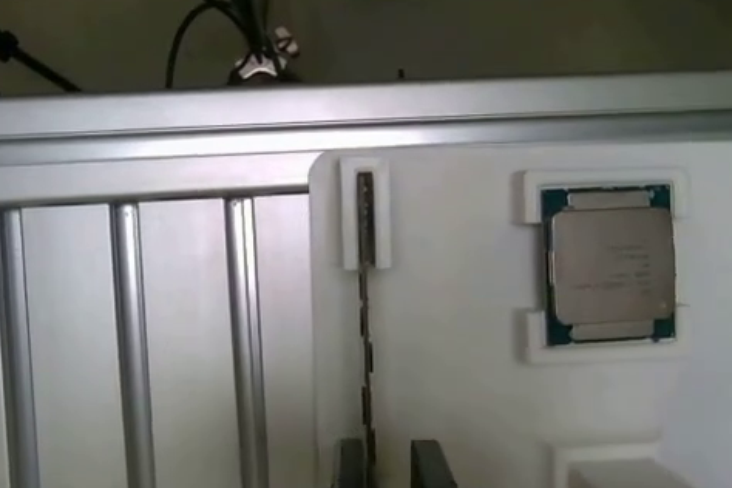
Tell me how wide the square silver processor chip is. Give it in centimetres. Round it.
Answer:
4 centimetres
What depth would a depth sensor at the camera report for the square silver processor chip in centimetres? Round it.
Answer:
20 centimetres
